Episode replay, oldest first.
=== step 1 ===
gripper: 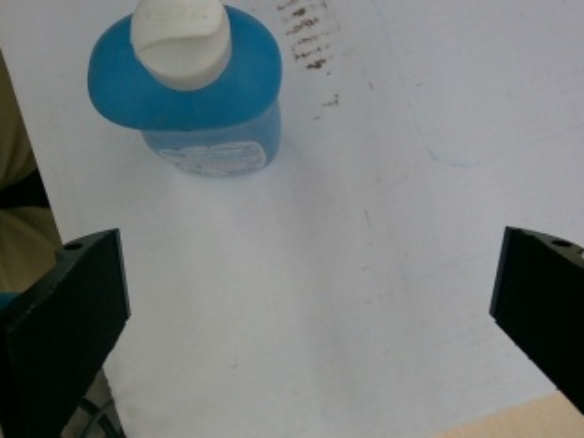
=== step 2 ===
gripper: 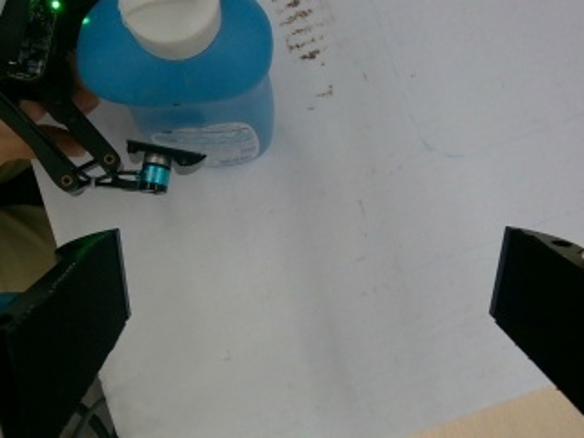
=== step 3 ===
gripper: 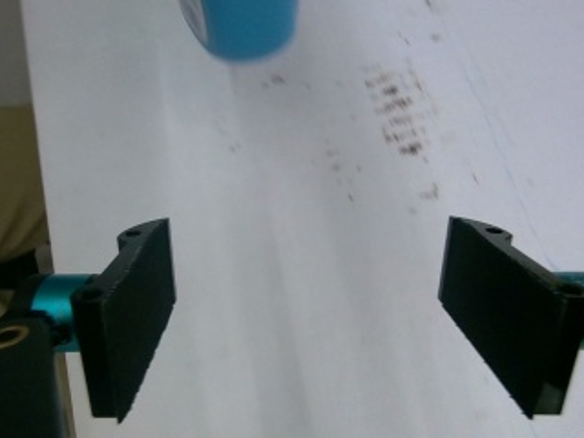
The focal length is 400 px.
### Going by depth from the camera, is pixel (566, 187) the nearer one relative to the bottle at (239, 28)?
No.

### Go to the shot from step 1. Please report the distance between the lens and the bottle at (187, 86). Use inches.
5.3

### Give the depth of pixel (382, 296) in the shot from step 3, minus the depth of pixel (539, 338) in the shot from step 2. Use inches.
6.1

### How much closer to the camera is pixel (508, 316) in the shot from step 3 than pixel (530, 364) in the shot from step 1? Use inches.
9.5

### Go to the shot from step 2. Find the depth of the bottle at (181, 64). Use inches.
5.6

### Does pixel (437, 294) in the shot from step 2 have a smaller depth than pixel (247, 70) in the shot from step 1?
No.

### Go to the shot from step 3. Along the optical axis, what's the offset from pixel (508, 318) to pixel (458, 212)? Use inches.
7.1

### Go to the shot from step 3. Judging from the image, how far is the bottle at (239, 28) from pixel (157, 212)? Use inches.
4.9

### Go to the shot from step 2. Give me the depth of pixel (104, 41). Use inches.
5.8

